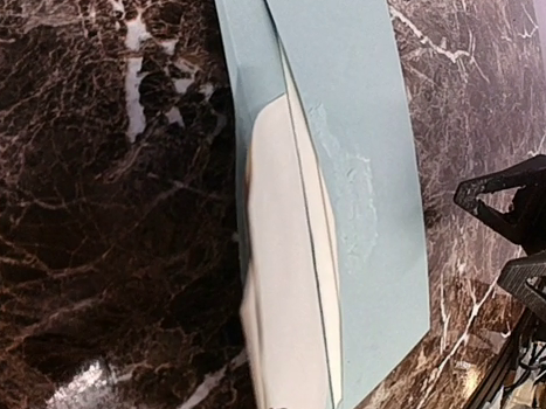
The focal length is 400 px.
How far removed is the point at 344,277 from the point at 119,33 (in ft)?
0.450

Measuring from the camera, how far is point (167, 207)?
122 mm

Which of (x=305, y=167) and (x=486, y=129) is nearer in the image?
(x=305, y=167)

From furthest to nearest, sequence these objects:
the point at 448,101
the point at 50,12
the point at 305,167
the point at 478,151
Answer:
the point at 478,151, the point at 448,101, the point at 305,167, the point at 50,12

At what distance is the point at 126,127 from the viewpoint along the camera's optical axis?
0.111 metres

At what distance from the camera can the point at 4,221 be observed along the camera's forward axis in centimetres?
8.9

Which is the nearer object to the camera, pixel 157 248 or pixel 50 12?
pixel 50 12

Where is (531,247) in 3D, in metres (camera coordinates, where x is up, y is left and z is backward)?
(-0.028, -0.178, -0.236)

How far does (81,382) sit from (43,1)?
0.112 metres

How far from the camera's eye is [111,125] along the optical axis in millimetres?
108

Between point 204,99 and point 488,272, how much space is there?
32.1 cm

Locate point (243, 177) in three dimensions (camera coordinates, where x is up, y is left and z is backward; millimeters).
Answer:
(9, 10, -138)

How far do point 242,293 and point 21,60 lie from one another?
0.107 meters

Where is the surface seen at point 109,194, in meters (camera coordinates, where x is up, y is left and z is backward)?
(0.003, 0.047, -0.109)

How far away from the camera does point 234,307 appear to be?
0.142 metres

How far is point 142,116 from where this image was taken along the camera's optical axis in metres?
0.114

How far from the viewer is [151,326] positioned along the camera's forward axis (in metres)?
0.120

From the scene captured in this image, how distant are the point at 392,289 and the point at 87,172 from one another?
168 mm

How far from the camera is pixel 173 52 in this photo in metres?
0.120

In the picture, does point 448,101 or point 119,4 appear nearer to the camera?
point 119,4

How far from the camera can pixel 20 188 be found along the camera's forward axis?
0.301 ft

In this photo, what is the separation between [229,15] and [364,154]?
3.59 inches

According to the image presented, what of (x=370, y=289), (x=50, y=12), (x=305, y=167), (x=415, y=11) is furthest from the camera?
(x=415, y=11)
